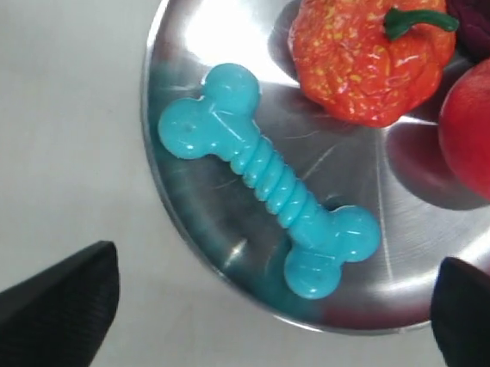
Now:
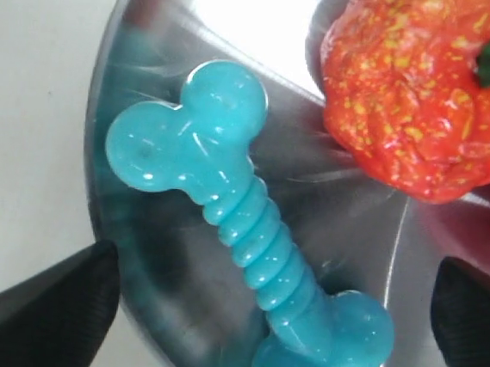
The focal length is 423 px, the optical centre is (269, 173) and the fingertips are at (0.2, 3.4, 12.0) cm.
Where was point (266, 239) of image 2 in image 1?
[276, 175]
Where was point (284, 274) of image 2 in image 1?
[293, 198]
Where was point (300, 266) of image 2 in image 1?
[303, 191]
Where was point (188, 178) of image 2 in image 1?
[217, 144]
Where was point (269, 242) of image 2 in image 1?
[279, 177]
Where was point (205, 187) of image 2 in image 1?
[228, 147]
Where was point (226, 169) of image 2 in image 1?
[241, 133]
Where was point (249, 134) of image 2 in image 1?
[251, 107]
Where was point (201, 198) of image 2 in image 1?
[227, 155]
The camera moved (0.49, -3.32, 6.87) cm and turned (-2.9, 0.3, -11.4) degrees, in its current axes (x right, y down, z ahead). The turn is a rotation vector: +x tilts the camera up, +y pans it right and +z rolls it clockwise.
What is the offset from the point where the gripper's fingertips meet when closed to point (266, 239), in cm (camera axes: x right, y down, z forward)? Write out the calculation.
In image 1: (276, 175)
Lens distortion: small
With the camera's turn undone = (276, 175) rotated by (2.9, -0.3, 11.4) degrees = (275, 155)
Disparity in y = 155 - 239 = -84 px
Pixels from centre = 155 - 173 = -18 px
Depth = (focal length * move down - pixels from centre * move ahead) / disparity = (423 * (-3.32) - (-18) * 6.87) / (-84) = (-1404.36 - (-123.66)) / (-84) = -1280.7 / (-84) = 15.2 cm
Right of the camera = (x - centre x) * depth / focal length = (266 - 269) * 15.2 / 423 = -0.1 cm
Down from the camera = (y - centre y) * depth / focal length = (239 - 173) * 15.2 / 423 = 2.4 cm
From the fingertips = (right, down, depth) - fingertips = (-0.1, 2.4, 15.2) - (0.2, 3.4, 12.0) = (-0.3, -1.0, 3.2) cm
Would closing now pinch that exact spot? no
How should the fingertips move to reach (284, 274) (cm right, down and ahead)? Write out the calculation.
In image 1: (293, 198)
Lens distortion: small
With the camera's turn undone = (293, 198) rotated by (2.9, -0.3, 11.4) degrees = (287, 181)
Disparity in y = 181 - 274 = -93 px
Pixels from centre = 181 - 173 = 8 px
Depth = (focal length * move down - pixels from centre * move ahead) / disparity = (423 * (-3.32) - 8 * 6.87) / (-93) = (-1404.36 - 54.96) / (-93) = -1459.32 / (-93) = 15.7 cm
Right of the camera = (x - centre x) * depth / focal length = (284 - 269) * 15.7 / 423 = 0.6 cm
Down from the camera = (y - centre y) * depth / focal length = (274 - 173) * 15.7 / 423 = 3.7 cm
From the fingertips = (right, down, depth) - fingertips = (0.6, 3.7, 15.7) - (0.2, 3.4, 12.0) = (0.4, 0.3, 3.7) cm
Would closing now pinch that exact spot? no
